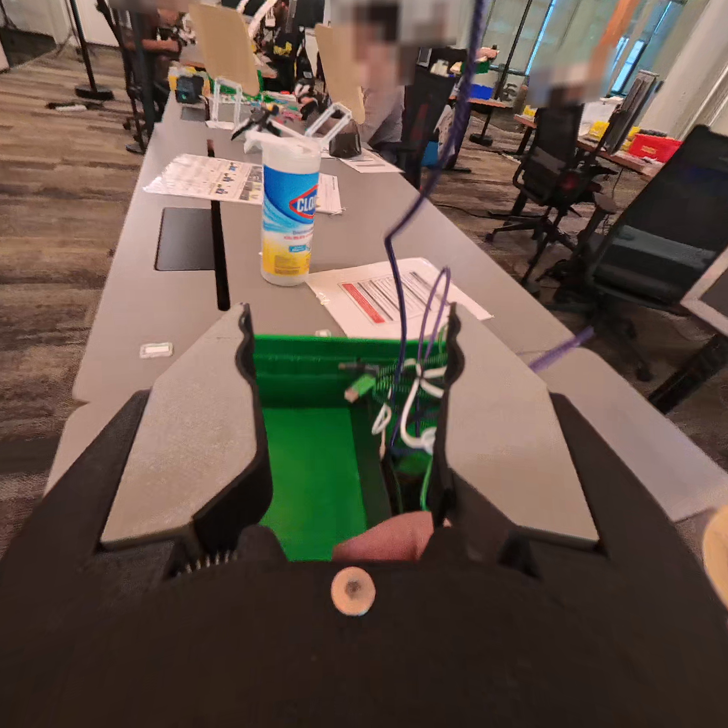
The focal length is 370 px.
Operator: Out of the point at (209, 510) and the point at (636, 99), which is closer in?
Robot: the point at (209, 510)
Operator: Out of the point at (121, 477) and the point at (442, 83), which is closer in?
Robot: the point at (121, 477)
Operator: Out of the point at (482, 175) and the point at (3, 195), which is closer in?
Robot: the point at (3, 195)
Operator: For the log: distance between the point at (121, 477) and the point at (709, 19)? Round it.
Robot: 7.8 metres
Operator: Distance of the point at (482, 175) relative to the point at (442, 83)? Round it.
Robot: 2.8 metres
Operator: Need depth of the point at (709, 19) from the camera. Round it.
Robot: 4.6 metres
Operator: Next, the distance between the point at (3, 195) and the point at (636, 99). Round it.
Robot: 3.4 metres
